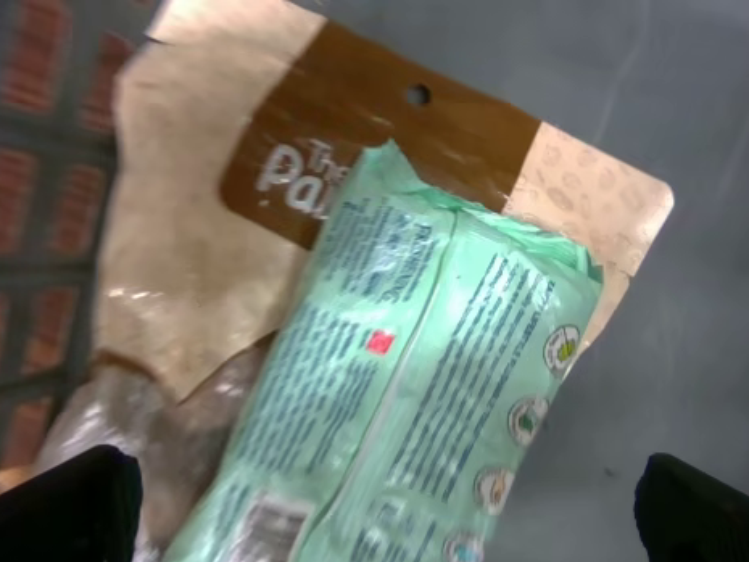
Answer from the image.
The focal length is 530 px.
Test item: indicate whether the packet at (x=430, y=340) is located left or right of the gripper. Right for the packet at (x=430, y=340).
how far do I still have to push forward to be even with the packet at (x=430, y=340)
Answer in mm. 35 millimetres along the approach axis.
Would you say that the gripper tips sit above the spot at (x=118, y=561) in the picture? Yes.
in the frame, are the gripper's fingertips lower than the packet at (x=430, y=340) Yes.
